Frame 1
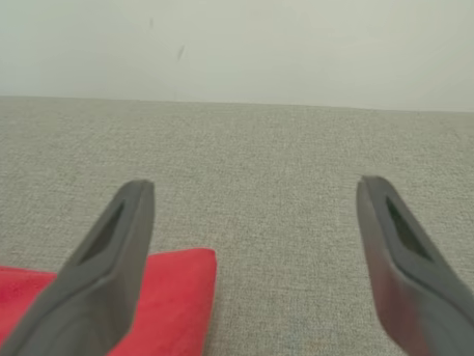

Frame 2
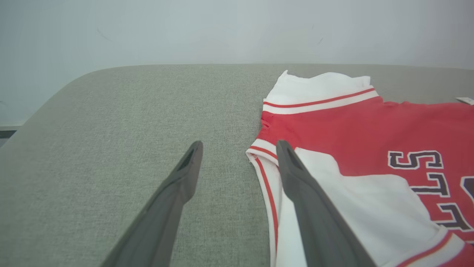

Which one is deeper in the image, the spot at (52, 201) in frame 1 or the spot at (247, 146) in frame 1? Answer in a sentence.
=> That would be the spot at (247, 146) in frame 1.
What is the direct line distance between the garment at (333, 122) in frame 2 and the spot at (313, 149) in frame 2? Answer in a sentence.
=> They're about 5.4 centimetres apart.
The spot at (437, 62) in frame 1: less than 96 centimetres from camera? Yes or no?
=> yes
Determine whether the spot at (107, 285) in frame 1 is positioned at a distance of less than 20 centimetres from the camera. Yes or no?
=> yes
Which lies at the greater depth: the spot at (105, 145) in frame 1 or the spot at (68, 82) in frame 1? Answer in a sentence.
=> The farther one is the spot at (68, 82) in frame 1.
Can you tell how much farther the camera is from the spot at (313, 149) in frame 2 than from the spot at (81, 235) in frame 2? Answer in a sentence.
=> The spot at (313, 149) in frame 2 is farther by 5.1 centimetres.
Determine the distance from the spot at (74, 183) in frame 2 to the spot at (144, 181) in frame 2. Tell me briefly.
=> About 7.4 centimetres, straight-line.
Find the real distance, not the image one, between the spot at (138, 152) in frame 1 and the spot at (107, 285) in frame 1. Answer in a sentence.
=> I'd say 30.6 centimetres.
